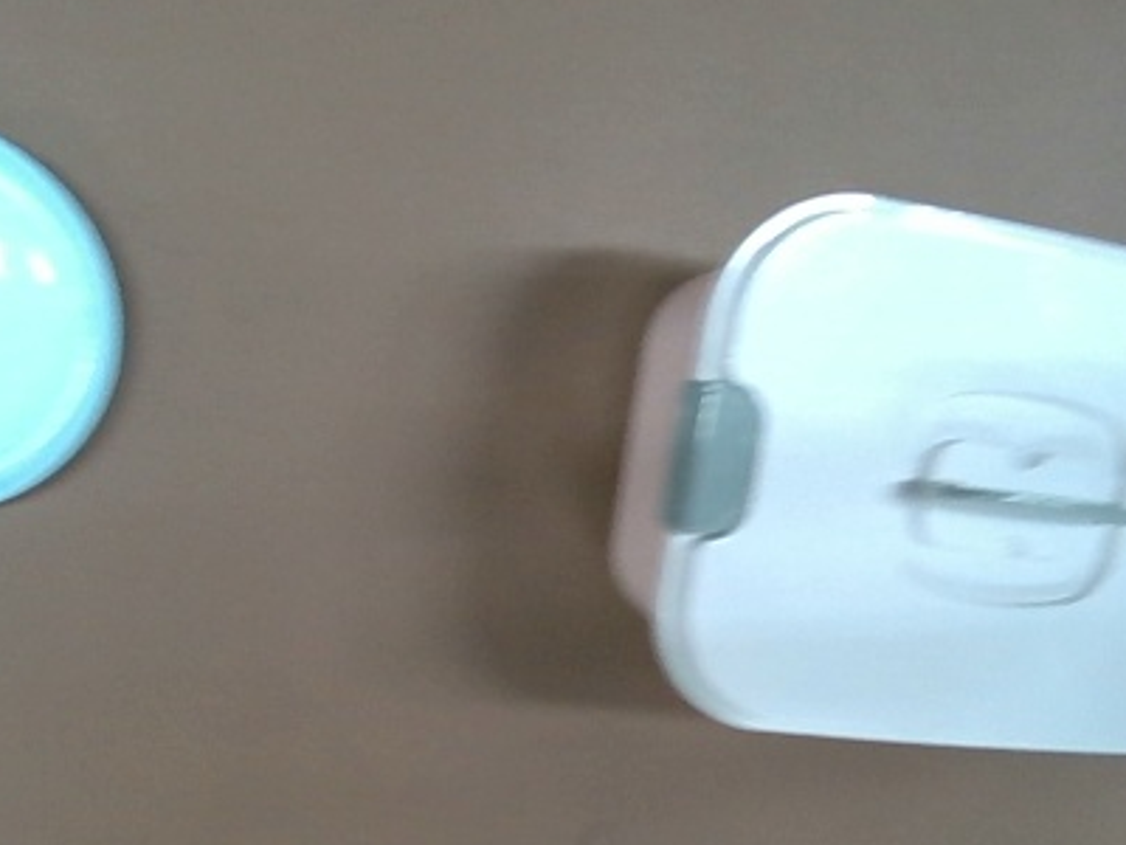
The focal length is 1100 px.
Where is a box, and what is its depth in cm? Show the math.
Pixel: (989, 474)
Edges: (932, 746), (1002, 221)
Size in the image = sqrt((1002 - 932)^2 + (746 - 221)^2) = 530 px
Real size: about 24.2 cm
Depth = focal length * real size / size in the image = 1100 * 24.2 / 530 = 50.2 cm
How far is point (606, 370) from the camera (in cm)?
60.4
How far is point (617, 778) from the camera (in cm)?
66.0
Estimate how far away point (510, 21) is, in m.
0.56
